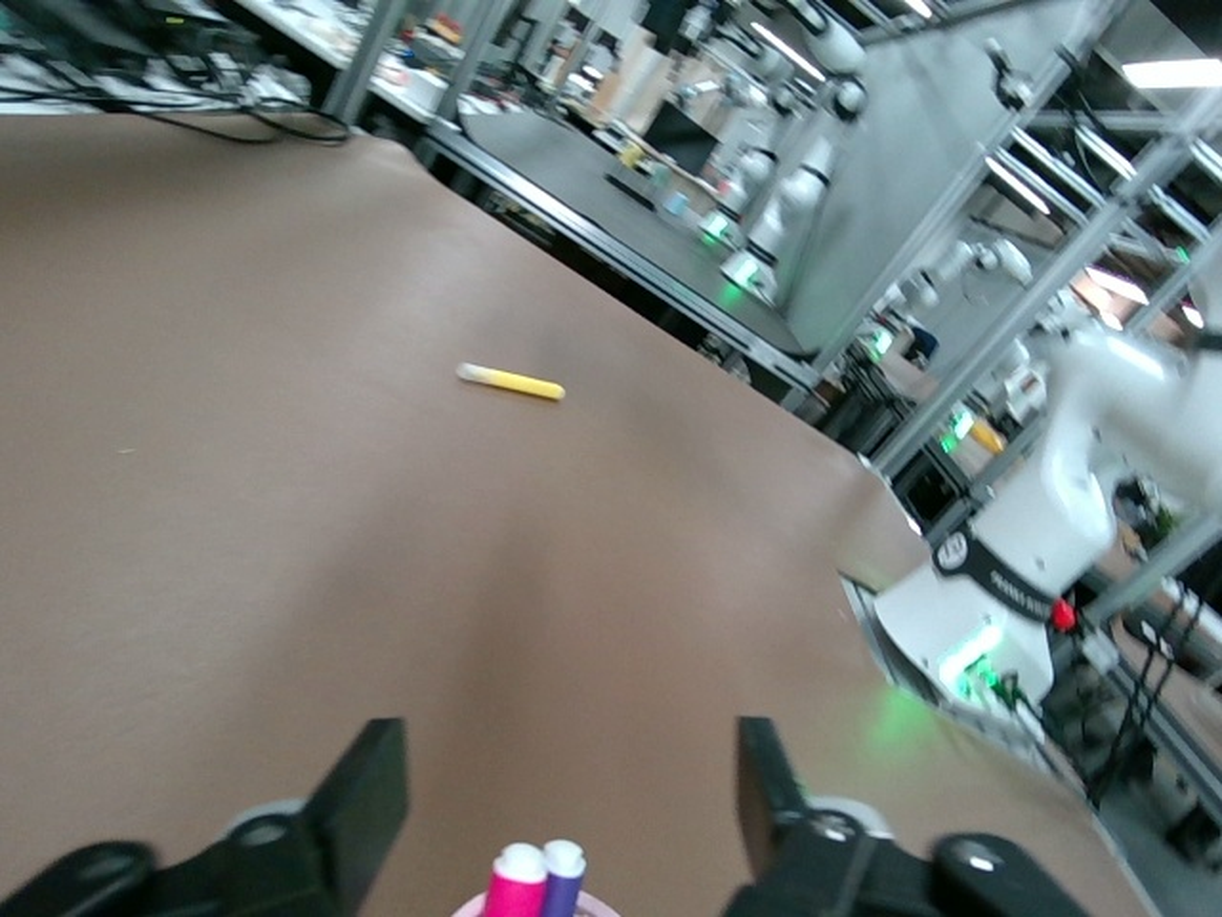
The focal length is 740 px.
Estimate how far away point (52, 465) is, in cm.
37.0
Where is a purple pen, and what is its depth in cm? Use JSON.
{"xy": [562, 854], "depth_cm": 18.1}
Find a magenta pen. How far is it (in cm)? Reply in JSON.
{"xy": [520, 870], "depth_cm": 17.1}
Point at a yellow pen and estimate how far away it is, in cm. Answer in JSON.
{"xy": [472, 373], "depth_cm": 73.5}
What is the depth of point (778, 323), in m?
2.37
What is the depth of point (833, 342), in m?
2.12
